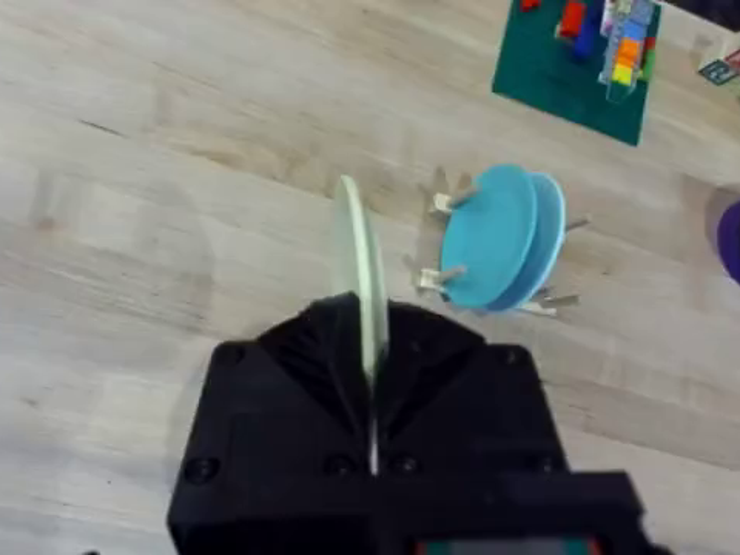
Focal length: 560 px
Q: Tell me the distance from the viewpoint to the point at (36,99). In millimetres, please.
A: 427mm
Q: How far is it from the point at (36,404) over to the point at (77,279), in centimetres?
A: 9.4cm
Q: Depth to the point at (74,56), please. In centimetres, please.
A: 43.8cm
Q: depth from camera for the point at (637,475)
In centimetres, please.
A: 52.0cm
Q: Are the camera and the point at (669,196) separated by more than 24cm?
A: Yes
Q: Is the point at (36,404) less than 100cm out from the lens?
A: Yes
